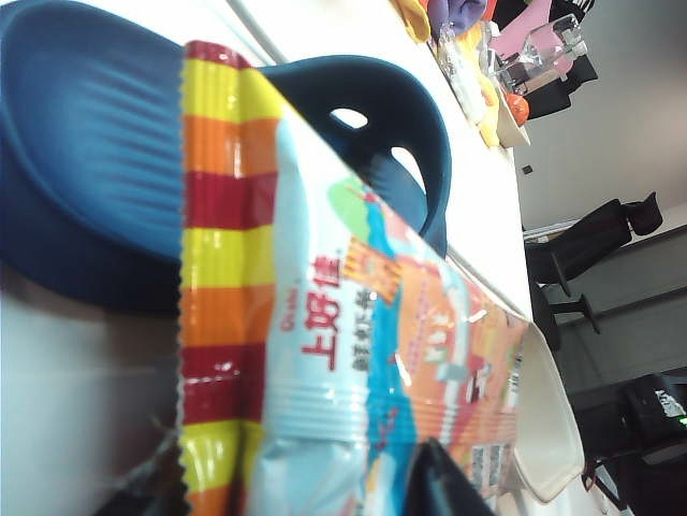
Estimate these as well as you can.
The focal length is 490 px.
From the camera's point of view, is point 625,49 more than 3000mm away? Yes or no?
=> Yes
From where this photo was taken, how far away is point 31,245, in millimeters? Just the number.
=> 112
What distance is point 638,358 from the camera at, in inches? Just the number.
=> 144.2
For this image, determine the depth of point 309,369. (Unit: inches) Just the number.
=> 3.3
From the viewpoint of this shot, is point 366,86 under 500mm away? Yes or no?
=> Yes
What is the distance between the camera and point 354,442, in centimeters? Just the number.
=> 8.2
